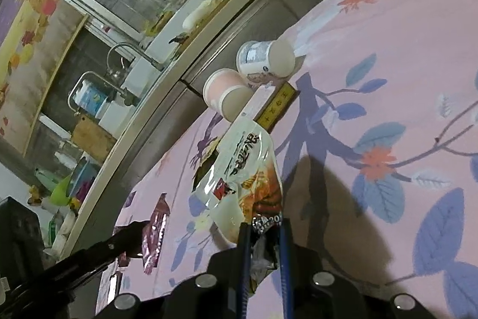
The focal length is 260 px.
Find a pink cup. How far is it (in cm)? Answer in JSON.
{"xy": [228, 93], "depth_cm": 33.0}
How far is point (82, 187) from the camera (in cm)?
111.3
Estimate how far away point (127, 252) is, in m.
0.208
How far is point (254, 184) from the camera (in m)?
0.136
